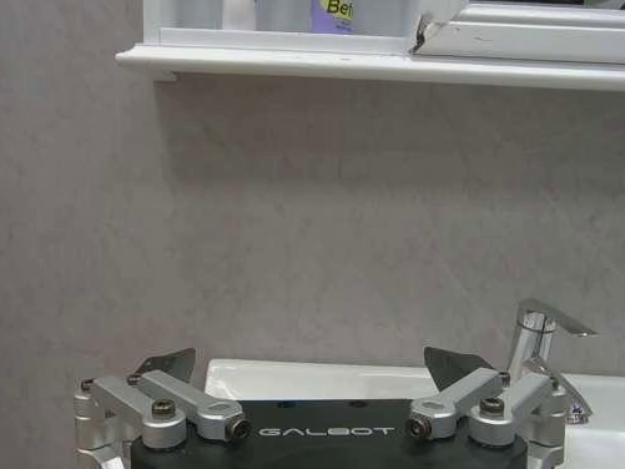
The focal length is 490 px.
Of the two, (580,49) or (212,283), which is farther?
(212,283)

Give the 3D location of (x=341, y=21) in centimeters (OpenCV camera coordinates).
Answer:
(2.9, -21.8, 50.5)

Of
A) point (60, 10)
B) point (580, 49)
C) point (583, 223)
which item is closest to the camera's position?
point (580, 49)

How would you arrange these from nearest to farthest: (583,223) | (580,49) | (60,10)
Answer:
1. (580,49)
2. (60,10)
3. (583,223)

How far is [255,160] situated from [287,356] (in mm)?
267

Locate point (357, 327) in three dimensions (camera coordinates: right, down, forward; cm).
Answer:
(6.0, 12.5, 65.9)

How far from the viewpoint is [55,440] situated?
0.684 meters

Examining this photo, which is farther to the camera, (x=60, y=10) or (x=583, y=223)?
(x=583, y=223)

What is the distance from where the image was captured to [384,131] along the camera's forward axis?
0.611 metres

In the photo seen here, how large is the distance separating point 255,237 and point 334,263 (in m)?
0.109

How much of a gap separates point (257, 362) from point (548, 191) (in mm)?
437

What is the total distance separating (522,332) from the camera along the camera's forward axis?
580 millimetres

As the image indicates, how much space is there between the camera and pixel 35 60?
1.911ft

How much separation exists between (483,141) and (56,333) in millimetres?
619

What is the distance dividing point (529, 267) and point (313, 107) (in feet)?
1.142

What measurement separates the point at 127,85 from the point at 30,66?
12.3cm

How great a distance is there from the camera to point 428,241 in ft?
2.097

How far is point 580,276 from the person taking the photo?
656mm

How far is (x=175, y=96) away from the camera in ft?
1.951

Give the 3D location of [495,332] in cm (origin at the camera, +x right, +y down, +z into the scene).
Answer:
(24.6, 13.2, 66.7)

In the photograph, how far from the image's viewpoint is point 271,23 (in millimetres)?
583

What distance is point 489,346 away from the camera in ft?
2.202
